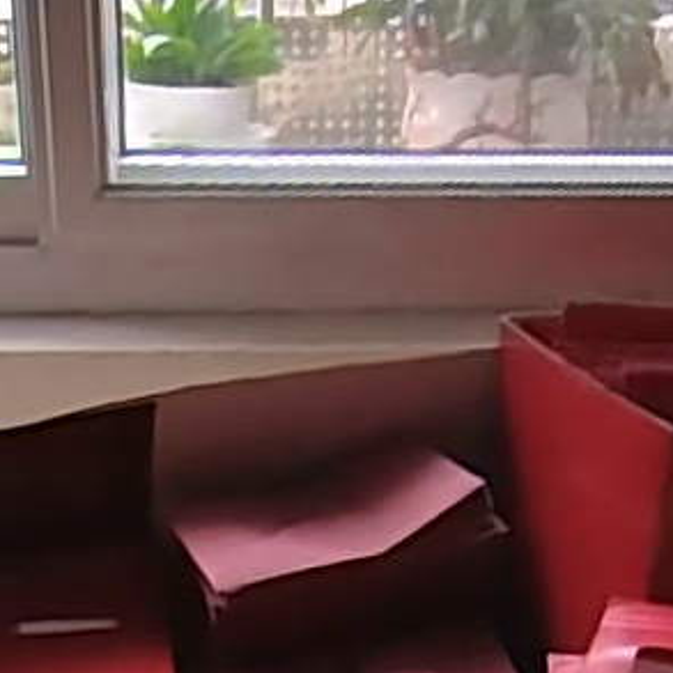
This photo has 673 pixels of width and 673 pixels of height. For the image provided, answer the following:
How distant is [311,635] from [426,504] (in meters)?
0.106

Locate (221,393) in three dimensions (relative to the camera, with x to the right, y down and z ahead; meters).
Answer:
(-0.073, 0.037, 0.877)

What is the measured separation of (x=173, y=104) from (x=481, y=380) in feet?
1.879

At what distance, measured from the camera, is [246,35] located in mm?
1412

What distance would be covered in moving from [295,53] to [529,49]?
1.148ft

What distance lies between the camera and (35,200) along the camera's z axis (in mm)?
940

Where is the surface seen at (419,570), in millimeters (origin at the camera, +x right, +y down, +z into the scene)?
(51, 143, 833)

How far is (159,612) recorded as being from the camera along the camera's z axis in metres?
0.799

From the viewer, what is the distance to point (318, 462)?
88.9 centimetres

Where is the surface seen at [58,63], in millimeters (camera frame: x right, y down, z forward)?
(-182, -177, 921)

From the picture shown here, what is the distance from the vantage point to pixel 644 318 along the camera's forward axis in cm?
85.8

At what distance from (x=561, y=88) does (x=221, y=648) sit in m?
0.656

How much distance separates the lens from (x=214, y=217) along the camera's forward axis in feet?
3.215

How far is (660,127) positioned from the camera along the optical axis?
1.611 metres

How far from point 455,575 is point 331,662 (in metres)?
0.093

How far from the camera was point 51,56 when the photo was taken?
0.917 metres

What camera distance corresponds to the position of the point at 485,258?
103.9 centimetres

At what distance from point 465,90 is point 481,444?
0.506m

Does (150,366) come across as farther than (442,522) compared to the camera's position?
Yes
